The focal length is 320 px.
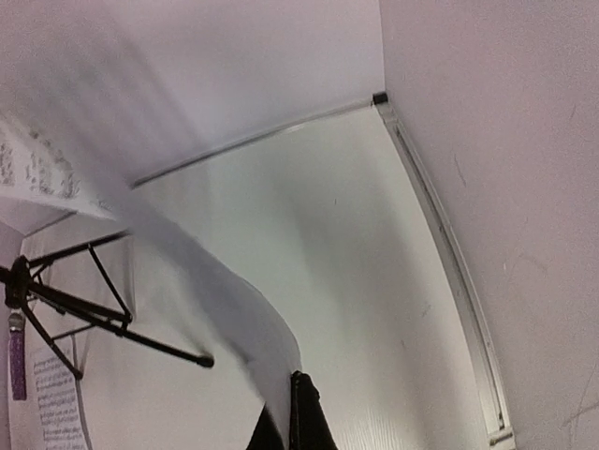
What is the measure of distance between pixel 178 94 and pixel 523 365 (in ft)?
2.330

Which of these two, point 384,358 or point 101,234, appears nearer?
point 384,358

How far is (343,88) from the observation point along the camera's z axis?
24.28 inches

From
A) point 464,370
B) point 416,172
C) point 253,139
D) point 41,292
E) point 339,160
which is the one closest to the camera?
point 41,292

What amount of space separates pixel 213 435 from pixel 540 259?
513 millimetres

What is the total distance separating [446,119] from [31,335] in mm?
1021

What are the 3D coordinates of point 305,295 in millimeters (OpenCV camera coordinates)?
(20, 110, 500)

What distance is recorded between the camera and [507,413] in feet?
1.128

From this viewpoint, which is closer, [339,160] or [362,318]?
[362,318]

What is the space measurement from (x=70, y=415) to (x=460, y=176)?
867 millimetres

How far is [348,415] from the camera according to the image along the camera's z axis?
1.325ft

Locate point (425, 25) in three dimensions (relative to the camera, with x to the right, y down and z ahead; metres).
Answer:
(0.178, -0.268, 0.350)

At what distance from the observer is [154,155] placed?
2.216 ft

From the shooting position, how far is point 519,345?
0.321 metres

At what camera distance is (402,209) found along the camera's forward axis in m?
0.520

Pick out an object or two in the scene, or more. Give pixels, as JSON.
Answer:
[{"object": "page", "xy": [187, 272]}]

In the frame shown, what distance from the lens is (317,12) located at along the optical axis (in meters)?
0.460

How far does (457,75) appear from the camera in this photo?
32.7 cm
